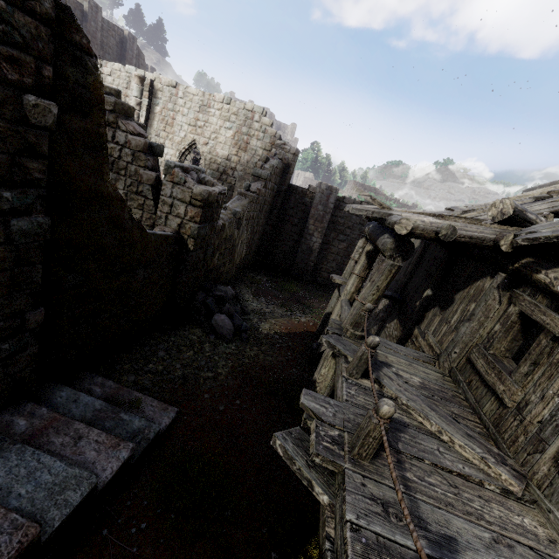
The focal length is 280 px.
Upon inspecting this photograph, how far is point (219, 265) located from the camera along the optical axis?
39.4 feet

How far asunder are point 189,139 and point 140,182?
10803 mm

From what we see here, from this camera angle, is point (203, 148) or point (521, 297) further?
point (203, 148)

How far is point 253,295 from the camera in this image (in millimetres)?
13555

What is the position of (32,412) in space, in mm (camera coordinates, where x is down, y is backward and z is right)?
(2070, -4344, -3835)

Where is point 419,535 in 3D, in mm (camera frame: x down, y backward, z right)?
(2350, -2562, 1285)

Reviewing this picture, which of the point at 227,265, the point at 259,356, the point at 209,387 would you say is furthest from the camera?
the point at 227,265

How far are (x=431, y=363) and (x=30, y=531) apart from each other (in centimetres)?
651

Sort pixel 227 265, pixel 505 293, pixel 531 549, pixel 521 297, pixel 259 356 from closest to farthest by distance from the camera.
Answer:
1. pixel 531 549
2. pixel 521 297
3. pixel 505 293
4. pixel 259 356
5. pixel 227 265

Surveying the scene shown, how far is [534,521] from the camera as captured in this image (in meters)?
3.05

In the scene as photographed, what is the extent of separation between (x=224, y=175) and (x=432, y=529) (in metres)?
17.9

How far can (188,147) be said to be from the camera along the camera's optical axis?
17547mm

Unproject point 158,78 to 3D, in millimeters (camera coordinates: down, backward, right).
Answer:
(-12110, -16812, -7277)

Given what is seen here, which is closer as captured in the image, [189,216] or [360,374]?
[360,374]

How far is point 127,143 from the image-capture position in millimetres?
8203

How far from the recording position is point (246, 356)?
862 centimetres

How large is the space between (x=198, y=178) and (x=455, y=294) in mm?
7927

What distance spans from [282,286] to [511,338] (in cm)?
1176

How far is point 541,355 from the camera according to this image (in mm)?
4020

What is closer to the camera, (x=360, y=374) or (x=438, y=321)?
(x=360, y=374)

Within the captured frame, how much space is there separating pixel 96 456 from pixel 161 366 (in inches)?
122

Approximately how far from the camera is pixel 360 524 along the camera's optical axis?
98.8 inches

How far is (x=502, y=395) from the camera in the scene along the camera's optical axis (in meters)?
4.25
